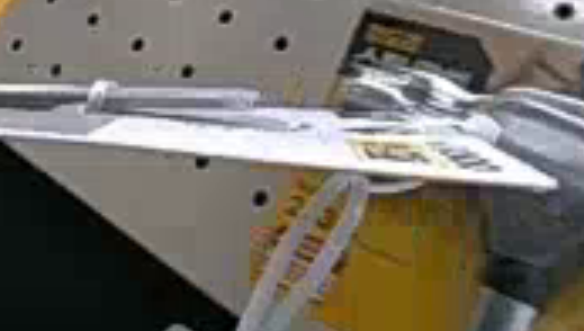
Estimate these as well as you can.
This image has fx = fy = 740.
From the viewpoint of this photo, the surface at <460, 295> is 184 millimetres away.
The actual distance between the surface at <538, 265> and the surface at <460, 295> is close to 23 millimetres.
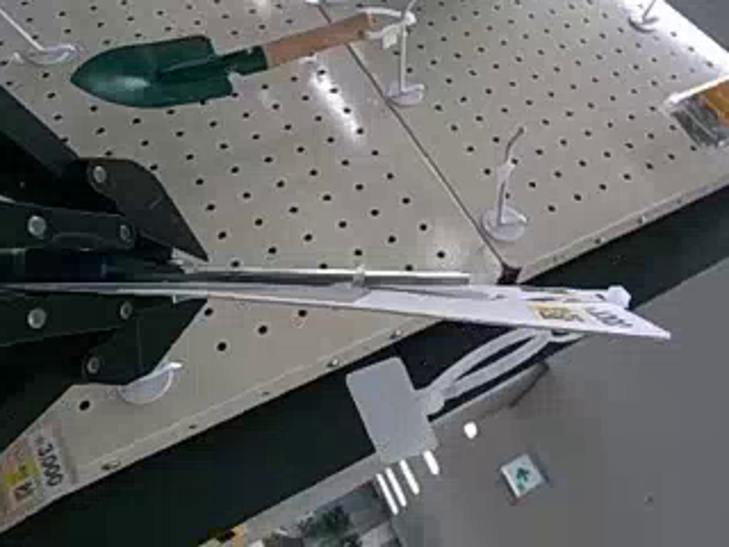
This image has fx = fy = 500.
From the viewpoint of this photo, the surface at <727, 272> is 1365 millimetres away.
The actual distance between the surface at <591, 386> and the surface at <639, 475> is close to 223 millimetres.
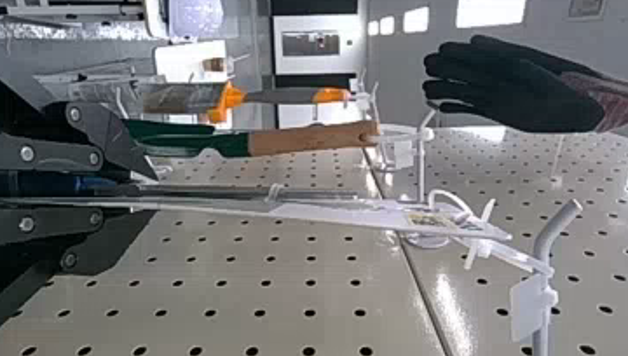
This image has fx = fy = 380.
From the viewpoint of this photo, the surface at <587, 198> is 353 millimetres away.
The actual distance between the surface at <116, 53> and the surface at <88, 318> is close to 2689 millimetres.
